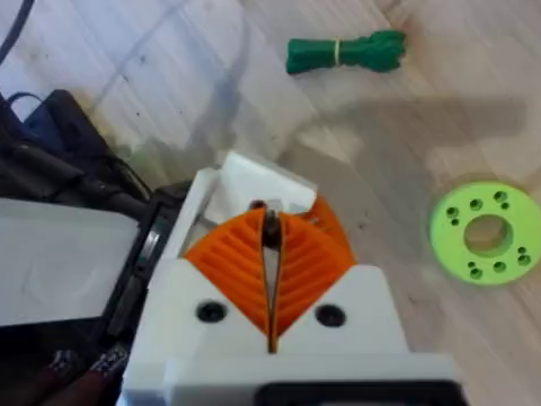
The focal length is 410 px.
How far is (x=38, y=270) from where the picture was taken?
0.19m

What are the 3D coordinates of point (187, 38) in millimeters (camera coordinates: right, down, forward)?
(-79, -156, 387)

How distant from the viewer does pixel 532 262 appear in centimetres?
34.8

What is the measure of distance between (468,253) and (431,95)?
0.14 m

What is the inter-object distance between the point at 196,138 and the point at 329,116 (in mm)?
132

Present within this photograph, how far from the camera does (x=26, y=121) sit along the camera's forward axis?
434mm

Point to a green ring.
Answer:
(487,230)

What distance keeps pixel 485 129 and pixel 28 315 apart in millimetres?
350

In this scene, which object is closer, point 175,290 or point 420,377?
point 420,377

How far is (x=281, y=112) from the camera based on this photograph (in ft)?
1.25

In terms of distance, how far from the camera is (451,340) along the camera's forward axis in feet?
1.29

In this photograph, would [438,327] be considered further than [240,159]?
Yes

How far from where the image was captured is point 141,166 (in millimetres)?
426

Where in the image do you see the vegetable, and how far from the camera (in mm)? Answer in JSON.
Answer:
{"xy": [346, 52], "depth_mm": 338}

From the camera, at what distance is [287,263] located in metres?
0.14

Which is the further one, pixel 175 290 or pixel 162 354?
pixel 175 290

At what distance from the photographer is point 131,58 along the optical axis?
0.40m

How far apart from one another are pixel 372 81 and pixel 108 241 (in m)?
0.26

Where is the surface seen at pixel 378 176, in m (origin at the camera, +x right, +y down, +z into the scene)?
(0.097, -0.024, 0.376)
